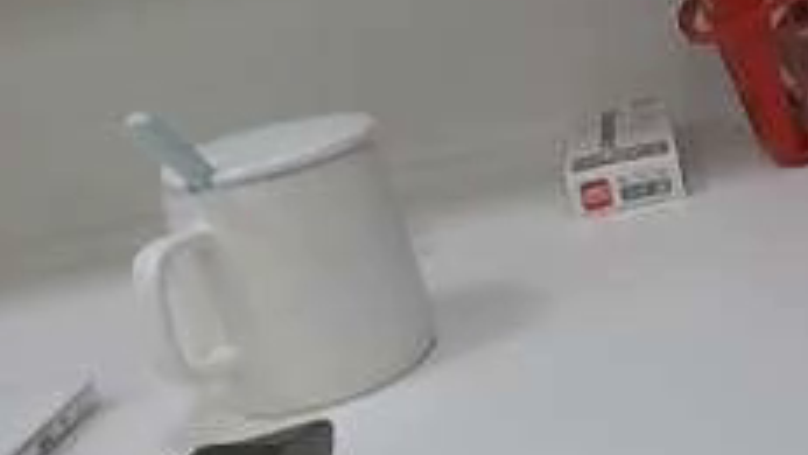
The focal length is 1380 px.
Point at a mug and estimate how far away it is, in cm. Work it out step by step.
Position in the image: (281, 288)
Edge pixels: (142, 309), (408, 233)
Size in pixels = √((408 − 142)² + (309 − 233)²) = 277 px
True size ≈ 10.1 cm
Distance from the camera = focal length × true size ÷ size in pixels = 1380 × 10.1 ÷ 277 = 50.3 cm
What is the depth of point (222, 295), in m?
0.498
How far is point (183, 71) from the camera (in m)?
0.865
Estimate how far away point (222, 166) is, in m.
0.510
